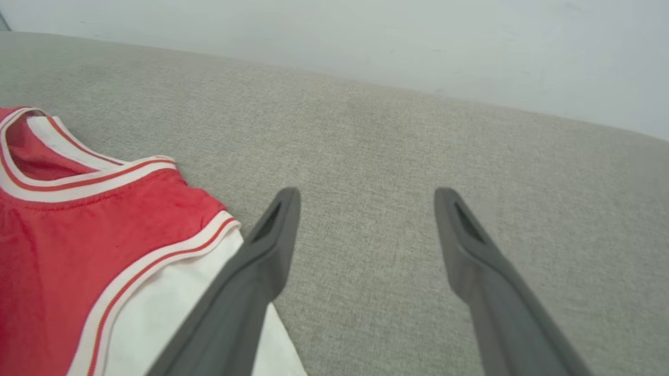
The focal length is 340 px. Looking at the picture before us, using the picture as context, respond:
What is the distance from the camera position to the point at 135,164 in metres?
0.249

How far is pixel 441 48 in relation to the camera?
0.511 meters

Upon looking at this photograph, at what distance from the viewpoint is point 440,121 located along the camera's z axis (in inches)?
12.92

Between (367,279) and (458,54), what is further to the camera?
(458,54)

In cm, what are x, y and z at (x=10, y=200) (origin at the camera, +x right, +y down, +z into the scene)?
(-21.3, 0.8, 23.0)

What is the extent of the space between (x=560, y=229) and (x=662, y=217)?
0.323ft

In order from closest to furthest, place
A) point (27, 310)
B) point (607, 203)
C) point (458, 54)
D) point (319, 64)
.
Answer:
1. point (27, 310)
2. point (607, 203)
3. point (458, 54)
4. point (319, 64)

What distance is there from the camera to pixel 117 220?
22.3 centimetres

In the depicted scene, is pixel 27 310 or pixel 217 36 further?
pixel 217 36

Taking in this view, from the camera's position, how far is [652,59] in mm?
414

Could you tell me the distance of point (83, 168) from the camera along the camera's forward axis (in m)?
0.251

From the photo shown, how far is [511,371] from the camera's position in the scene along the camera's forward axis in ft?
0.195

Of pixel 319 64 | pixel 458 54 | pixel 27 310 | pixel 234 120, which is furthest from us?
pixel 319 64

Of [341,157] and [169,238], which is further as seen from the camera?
[341,157]

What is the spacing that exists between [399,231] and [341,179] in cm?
6.2

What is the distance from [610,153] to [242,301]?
1.217ft

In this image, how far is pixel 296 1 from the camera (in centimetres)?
54.4

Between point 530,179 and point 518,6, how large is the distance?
1.028ft

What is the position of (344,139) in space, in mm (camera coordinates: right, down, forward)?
(9, -43, 296)

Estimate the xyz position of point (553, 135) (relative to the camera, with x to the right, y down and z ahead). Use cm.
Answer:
(22.2, -5.3, 31.9)

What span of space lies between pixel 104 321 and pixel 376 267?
0.145 meters

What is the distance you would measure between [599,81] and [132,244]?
0.602 metres

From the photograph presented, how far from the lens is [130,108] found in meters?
0.330
